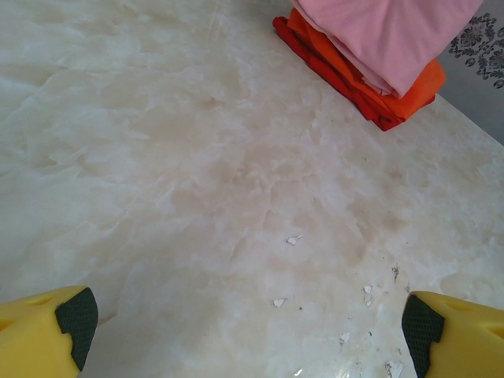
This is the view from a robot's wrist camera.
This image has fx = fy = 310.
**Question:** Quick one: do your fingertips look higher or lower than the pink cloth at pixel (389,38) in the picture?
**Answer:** The fingertips are lower in the picture.

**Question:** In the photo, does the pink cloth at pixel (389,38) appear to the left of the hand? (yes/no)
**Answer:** No.

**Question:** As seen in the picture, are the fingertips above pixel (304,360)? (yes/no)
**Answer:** Yes.

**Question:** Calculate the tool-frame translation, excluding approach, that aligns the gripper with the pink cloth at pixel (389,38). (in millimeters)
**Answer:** It's 156 millimeters right and 75 millimeters up in the gripper's frame.

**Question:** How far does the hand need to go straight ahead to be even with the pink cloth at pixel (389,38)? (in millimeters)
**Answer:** 314 millimeters from the fingertips.

